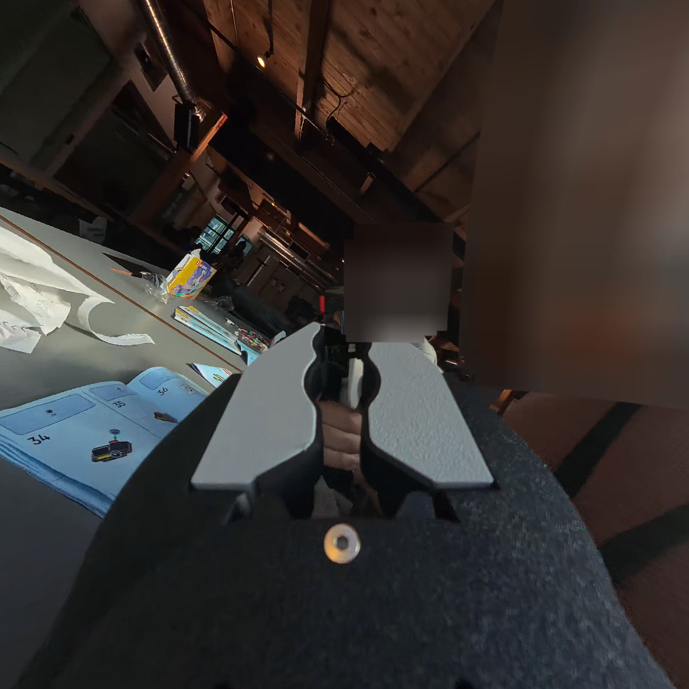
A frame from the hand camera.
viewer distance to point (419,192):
4.18 meters
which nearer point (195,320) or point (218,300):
Point (195,320)
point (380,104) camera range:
3.28 meters
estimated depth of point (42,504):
0.15 meters
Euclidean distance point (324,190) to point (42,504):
5.55 meters
